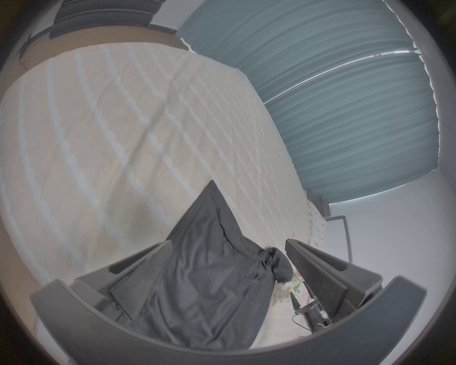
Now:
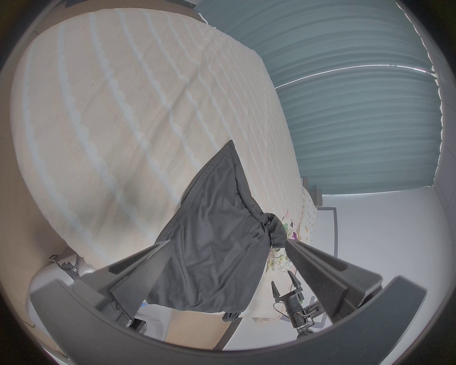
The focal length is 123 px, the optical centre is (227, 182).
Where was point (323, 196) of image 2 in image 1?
[330, 205]
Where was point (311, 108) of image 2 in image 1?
[305, 118]
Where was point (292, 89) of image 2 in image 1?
[282, 102]
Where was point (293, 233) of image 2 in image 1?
hidden
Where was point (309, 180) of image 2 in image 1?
[313, 191]
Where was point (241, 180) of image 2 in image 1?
[228, 225]
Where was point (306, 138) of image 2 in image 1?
[304, 149]
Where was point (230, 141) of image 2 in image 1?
[211, 182]
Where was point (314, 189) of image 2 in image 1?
[320, 199]
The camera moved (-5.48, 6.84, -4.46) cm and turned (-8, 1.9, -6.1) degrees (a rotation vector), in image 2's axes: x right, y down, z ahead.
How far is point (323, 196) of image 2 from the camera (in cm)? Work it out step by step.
In image 1: (330, 205)
Lens distortion: too large to triangulate
Estimated depth ≈ 166.4 cm
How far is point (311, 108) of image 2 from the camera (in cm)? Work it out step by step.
In image 1: (305, 118)
Lens distortion: too large to triangulate
Estimated depth ≈ 110.8 cm
